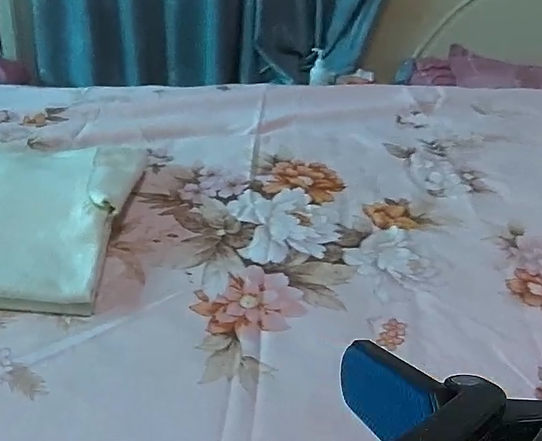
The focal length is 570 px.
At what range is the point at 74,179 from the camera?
1.868 feet

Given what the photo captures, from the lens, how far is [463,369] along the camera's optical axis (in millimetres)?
416

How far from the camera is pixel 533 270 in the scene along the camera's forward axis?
52.9 centimetres

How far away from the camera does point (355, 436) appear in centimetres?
35.5

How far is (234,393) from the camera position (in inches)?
15.13

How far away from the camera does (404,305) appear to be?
18.90 inches

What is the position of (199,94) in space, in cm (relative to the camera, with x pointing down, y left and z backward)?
(-19.7, 10.9, -87.6)

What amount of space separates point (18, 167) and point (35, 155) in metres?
0.033

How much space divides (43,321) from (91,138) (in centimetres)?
35.4

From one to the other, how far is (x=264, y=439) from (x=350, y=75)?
5.465ft

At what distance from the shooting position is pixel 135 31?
1828 mm

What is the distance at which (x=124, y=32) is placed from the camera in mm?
1827

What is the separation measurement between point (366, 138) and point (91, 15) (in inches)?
52.90

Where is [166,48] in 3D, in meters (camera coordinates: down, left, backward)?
(-0.595, 0.350, -1.902)

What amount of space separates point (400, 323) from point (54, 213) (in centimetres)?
33.3

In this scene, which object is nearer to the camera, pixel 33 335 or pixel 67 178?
pixel 33 335

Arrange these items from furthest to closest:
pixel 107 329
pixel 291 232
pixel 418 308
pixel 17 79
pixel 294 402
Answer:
1. pixel 17 79
2. pixel 291 232
3. pixel 418 308
4. pixel 107 329
5. pixel 294 402

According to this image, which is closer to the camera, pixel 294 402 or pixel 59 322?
pixel 294 402

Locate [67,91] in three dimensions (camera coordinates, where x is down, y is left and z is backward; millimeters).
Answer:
(-211, 328, -875)

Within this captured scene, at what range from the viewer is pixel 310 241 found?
21.91 inches

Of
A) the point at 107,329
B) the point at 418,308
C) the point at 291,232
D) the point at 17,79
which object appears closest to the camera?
the point at 107,329

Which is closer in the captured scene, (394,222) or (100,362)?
(100,362)

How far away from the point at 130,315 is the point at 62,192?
0.176 metres
